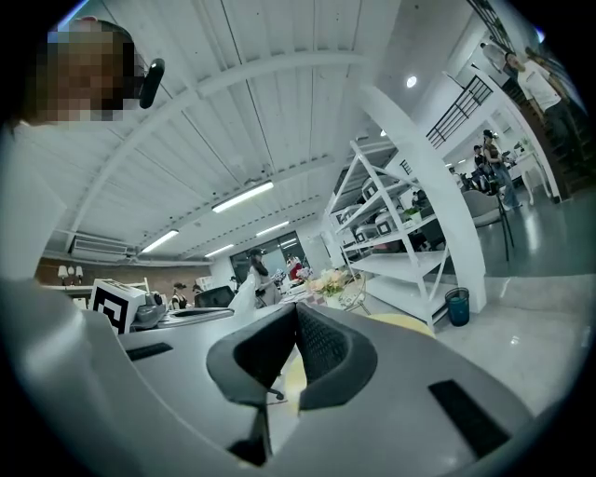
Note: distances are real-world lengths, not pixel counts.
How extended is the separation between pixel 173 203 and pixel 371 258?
3969 millimetres

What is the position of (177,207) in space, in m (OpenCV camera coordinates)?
(-2.362, -0.543, 2.254)

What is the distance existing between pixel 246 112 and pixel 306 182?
2296 mm

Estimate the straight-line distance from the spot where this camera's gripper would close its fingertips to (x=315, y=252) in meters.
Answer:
5.160

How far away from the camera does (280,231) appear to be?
5.095 metres

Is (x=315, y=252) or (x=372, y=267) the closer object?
(x=372, y=267)

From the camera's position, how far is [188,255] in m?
4.273

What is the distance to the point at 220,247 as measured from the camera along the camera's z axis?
4.566 metres

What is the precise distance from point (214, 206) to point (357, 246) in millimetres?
2552

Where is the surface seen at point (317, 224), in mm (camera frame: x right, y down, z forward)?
(785, -429, 5522)

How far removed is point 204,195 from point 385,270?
10.643 ft

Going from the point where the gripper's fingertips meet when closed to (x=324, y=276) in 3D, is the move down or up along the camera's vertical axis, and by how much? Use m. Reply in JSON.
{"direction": "down", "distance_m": 0.145}

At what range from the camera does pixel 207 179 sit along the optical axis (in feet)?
6.690

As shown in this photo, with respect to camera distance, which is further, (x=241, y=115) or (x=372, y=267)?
(x=372, y=267)

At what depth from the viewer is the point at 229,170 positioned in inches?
82.16

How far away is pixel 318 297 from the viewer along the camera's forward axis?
4.676 ft

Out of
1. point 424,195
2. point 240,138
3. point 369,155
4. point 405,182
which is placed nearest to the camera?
point 405,182

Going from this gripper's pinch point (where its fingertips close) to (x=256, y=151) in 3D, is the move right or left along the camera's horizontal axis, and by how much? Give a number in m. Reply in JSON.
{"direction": "left", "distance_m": 0.628}

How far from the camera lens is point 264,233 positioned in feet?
16.411

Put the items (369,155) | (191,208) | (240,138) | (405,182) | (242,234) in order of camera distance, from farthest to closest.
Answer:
(242,234), (191,208), (240,138), (369,155), (405,182)

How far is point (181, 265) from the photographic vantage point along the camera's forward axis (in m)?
4.035

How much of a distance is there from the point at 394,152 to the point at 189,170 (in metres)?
2.787

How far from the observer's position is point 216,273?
476.6 cm

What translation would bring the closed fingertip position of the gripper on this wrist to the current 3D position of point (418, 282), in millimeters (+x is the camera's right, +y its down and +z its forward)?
(1059, 363, 856)

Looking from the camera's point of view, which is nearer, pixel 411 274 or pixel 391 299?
pixel 411 274

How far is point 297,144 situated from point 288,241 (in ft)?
11.233

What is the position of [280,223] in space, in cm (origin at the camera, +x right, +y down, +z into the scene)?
(-55.5, -39.4, 467.5)
